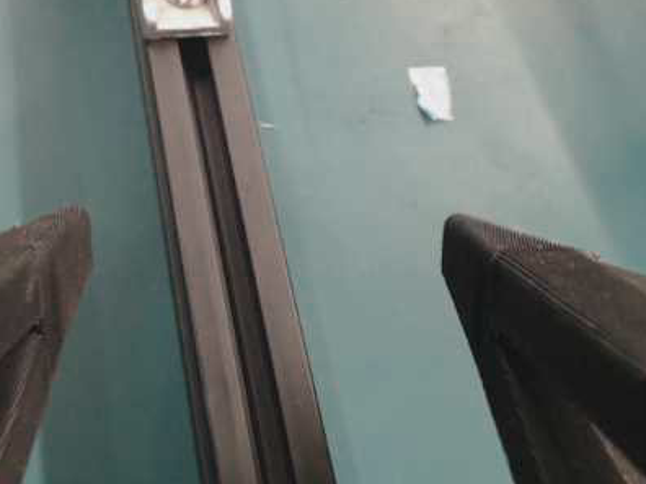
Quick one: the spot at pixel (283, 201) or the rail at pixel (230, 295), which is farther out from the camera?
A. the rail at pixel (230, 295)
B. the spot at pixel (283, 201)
B
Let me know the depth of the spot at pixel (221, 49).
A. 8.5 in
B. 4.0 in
A
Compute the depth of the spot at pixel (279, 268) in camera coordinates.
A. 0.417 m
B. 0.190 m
B
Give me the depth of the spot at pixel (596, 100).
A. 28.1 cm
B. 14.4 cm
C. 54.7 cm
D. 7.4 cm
A
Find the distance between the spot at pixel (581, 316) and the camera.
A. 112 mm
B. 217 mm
A
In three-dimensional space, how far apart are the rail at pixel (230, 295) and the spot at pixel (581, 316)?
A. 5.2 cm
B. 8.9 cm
B
